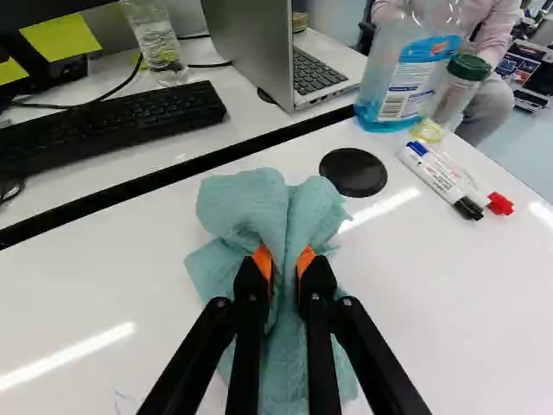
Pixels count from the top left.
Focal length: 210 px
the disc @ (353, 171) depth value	28 cm
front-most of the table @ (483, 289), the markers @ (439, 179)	the table
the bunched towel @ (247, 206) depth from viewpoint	16 cm
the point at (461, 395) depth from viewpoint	16 cm
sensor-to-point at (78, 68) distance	41 cm
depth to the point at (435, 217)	24 cm
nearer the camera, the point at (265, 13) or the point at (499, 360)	the point at (499, 360)
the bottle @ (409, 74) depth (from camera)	25 cm
